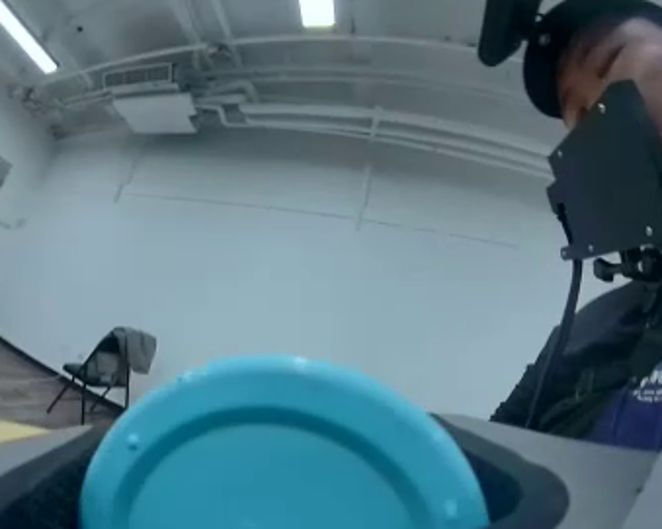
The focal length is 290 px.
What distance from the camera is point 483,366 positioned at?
2.63 meters

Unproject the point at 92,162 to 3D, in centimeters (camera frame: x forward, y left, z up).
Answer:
(355.0, 364.5, 167.9)

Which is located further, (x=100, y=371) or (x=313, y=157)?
(x=313, y=157)

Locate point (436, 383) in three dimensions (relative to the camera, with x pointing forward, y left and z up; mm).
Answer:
(2582, -988, -1067)

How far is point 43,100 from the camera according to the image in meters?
2.98

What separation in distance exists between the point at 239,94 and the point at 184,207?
4.803ft

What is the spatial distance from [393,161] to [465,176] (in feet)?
2.77

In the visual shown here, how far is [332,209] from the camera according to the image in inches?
124.64

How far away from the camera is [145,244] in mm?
3057

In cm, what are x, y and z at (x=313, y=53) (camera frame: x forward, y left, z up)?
(299.9, 10.8, 241.3)

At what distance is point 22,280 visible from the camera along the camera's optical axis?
9.498 feet

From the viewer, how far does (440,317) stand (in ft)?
9.15

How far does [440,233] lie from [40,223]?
5646mm

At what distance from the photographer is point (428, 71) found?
3031mm

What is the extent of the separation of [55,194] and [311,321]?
455.0 cm

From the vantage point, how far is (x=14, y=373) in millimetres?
2000

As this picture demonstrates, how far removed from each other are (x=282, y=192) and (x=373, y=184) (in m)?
1.02

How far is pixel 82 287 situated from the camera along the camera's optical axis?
287.1 cm

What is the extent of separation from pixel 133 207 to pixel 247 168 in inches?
62.73

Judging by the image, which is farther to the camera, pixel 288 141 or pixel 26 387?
pixel 288 141

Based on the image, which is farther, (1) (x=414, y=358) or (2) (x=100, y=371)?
(1) (x=414, y=358)
